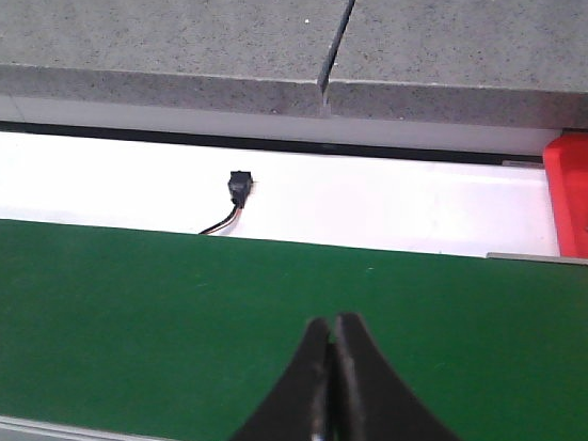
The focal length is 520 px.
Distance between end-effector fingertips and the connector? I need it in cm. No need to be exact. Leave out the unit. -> 40
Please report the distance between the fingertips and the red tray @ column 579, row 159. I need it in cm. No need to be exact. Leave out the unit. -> 45
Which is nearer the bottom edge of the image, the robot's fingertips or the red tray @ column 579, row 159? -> the robot's fingertips
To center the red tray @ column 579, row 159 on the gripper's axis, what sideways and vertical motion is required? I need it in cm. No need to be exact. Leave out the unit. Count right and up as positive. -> (23, -5)
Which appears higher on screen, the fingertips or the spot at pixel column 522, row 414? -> the fingertips
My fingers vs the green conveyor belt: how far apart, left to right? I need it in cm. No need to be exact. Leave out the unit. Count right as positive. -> -12
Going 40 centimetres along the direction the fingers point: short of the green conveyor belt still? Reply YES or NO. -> NO
